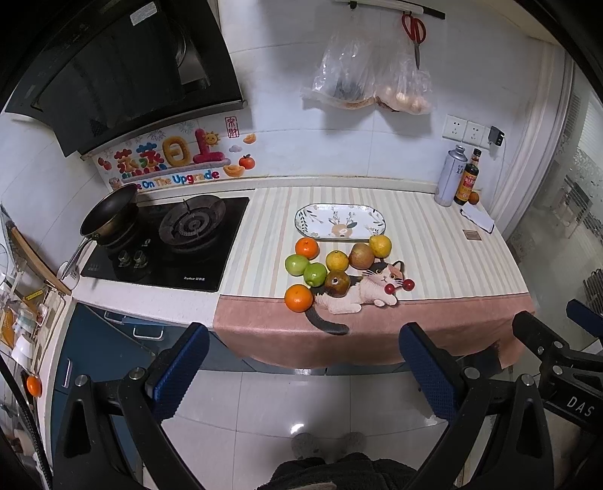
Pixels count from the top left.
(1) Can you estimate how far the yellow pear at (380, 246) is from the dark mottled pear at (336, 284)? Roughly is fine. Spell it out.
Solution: seventeen centimetres
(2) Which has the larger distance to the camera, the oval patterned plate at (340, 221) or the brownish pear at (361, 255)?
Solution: the oval patterned plate
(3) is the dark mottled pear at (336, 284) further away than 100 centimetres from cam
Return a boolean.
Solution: false
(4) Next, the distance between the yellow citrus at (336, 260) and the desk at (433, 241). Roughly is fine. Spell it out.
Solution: thirty-five centimetres
